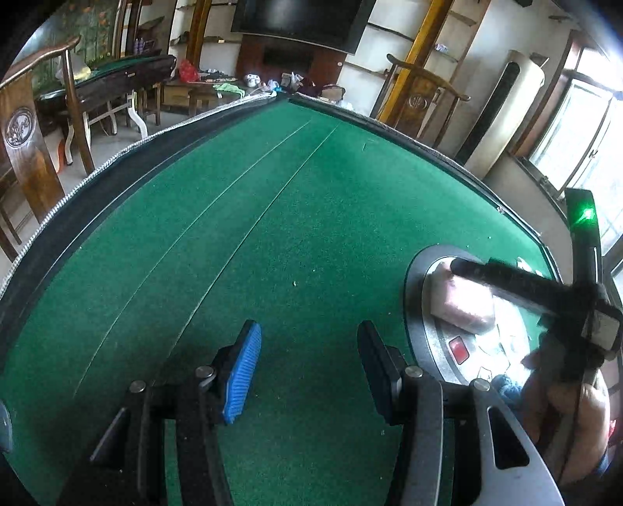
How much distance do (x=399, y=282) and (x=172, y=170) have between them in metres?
0.259

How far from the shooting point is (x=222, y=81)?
1.771 metres

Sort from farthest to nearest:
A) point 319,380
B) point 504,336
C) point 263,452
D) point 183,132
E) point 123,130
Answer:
point 123,130, point 183,132, point 504,336, point 319,380, point 263,452

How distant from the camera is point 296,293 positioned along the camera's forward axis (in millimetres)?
171

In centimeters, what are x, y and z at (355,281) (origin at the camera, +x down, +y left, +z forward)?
(1.4, -3.8, 19.2)

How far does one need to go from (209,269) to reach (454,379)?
21.4 centimetres

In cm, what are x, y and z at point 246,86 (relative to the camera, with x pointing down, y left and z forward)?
(-165.9, 58.1, 174.3)

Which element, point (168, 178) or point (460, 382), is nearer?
point (460, 382)

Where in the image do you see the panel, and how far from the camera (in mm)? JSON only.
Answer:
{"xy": [421, 280], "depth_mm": 213}

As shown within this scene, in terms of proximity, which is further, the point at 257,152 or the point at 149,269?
the point at 257,152

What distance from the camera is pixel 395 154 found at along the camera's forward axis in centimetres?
40.0

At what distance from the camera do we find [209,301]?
149 mm

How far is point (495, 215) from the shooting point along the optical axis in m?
0.411

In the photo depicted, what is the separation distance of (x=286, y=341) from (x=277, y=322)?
0.014 metres

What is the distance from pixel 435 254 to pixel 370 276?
0.104 meters

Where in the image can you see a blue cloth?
[506,385]

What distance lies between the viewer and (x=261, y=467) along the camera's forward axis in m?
0.095

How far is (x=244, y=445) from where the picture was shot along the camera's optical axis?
102 mm

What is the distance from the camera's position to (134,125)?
4.849 feet
